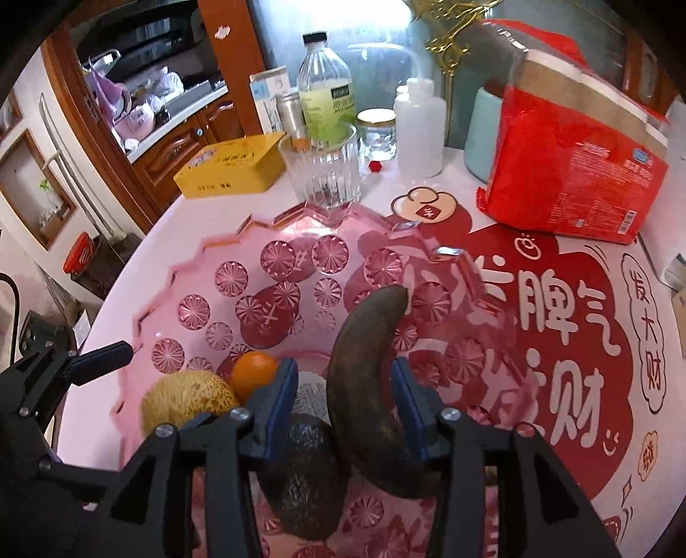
How far into the scene is the red printed mat seen at (536, 322), counting from the camera? Reply in plain English.
It's 19.0 centimetres away.

what is distance of the small jar seen at (377, 135) to the camera
Reply in plain English.
It's about 30.7 centimetres away.

From the camera, how far is the dark avocado seen at (308, 480)? Reply in plain English.
11.1 centimetres or so.

Tell me if the speckled yellow pear seen at (184, 399) is beyond 5 centimetres from the camera. True or false?
true

Where along the depth axis is point (360, 504), counting from the camera? Reply in plain English.
The camera is 12.4 centimetres from point (360, 504).

What's the z-distance of point (500, 201) from the camera? Reply in plain English.
Roughly 22.9 centimetres from the viewpoint.

Between point (384, 237) and the speckled yellow pear seen at (184, 399), how far is it? Reply in plain English.
Just about 16.8 centimetres.

How much distance separates the camera from point (384, 237)? Reply in plain English.
It's about 18.1 centimetres away.

